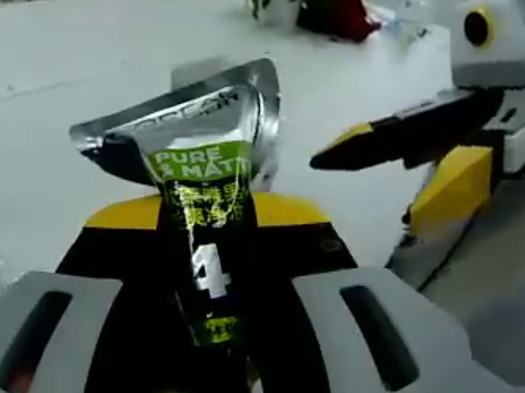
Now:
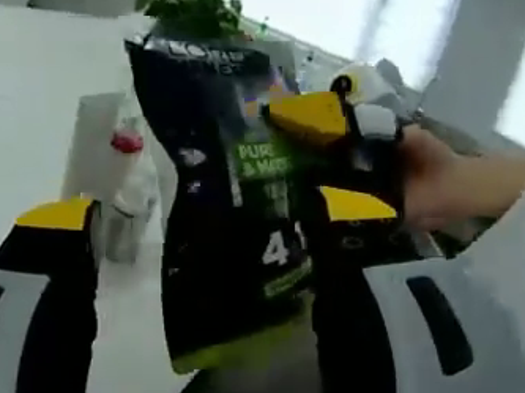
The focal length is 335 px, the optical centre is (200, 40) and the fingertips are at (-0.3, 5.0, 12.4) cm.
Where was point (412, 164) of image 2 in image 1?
out of view
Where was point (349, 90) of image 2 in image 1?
[484, 29]
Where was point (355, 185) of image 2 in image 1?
[492, 141]
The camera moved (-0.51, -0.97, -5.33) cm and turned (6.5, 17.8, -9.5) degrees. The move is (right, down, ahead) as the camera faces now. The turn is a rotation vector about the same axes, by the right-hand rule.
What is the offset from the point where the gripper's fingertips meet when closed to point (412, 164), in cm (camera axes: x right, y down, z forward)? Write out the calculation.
Same point in image 1: out of view, so can't triangulate
Depth by eye: about 21.1 cm
Right of the camera: about 16.6 cm
Down from the camera: about 9.8 cm
From the fingertips = (right, down, depth) - fingertips = (16.6, 9.8, 21.1) - (-0.3, 5.0, 12.4) = (16.9, 4.8, 8.7) cm
If I closed now, would that point be between the fingertips? no
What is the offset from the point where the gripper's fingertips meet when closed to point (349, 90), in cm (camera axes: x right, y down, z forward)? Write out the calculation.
Same point in image 1: (484, 29)
Lens distortion: too large to triangulate
Depth by eye: about 26.5 cm
Right of the camera: about 12.7 cm
Down from the camera: about 4.3 cm
From the fingertips = (right, down, depth) - fingertips = (12.7, 4.3, 26.5) - (-0.3, 5.0, 12.4) = (13.0, -0.7, 14.1) cm
If I closed now, would that point be between the fingertips? no
